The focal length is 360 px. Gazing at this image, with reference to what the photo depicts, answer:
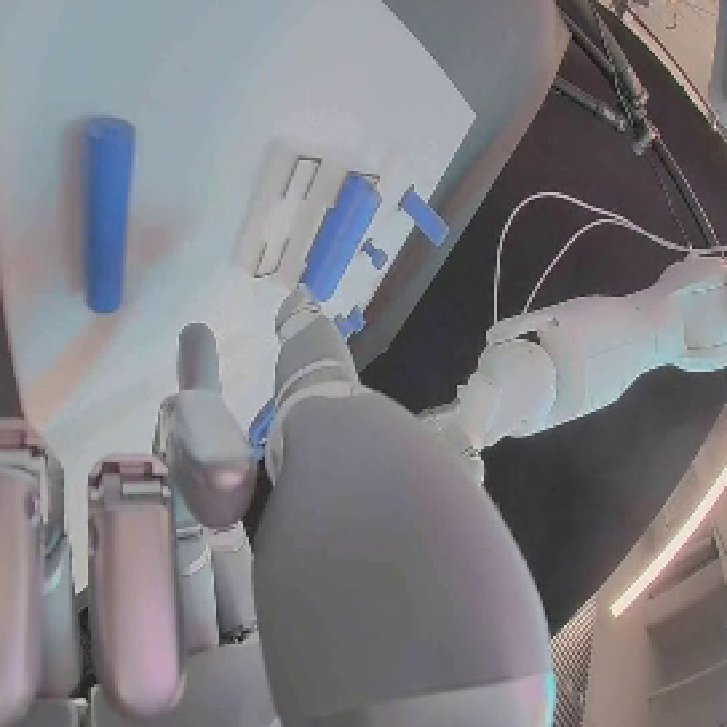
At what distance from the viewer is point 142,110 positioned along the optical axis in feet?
0.280

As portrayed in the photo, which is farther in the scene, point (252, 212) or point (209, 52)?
point (252, 212)

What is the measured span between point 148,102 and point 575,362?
0.444 metres

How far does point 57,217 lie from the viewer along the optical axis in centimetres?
7.8

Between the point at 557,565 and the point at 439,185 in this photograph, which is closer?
the point at 439,185

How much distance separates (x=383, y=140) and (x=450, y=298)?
2.011ft

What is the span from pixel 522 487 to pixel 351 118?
0.997 metres

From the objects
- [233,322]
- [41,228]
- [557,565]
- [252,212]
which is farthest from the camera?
[557,565]

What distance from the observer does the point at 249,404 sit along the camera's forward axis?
1.065 feet

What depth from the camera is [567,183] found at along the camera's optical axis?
2.160 ft

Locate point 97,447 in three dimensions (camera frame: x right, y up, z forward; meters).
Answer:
(-0.143, -0.034, 0.156)

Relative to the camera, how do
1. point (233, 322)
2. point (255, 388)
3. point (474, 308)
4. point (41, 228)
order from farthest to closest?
point (474, 308) > point (255, 388) > point (233, 322) > point (41, 228)

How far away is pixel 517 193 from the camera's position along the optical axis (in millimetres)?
696

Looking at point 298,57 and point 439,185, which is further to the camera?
point 439,185

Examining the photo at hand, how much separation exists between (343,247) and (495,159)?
0.498 meters

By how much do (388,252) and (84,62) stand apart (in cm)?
33.1

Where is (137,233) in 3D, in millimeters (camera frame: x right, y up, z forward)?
(-78, 40, 110)

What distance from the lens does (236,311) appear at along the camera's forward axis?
8.05 inches

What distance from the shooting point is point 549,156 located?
662mm

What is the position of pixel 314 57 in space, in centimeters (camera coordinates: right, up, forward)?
(-1.5, 10.2, 13.2)

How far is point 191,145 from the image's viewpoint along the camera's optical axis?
10.9 cm

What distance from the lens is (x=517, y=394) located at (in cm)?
38.8

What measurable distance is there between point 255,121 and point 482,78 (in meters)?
0.266
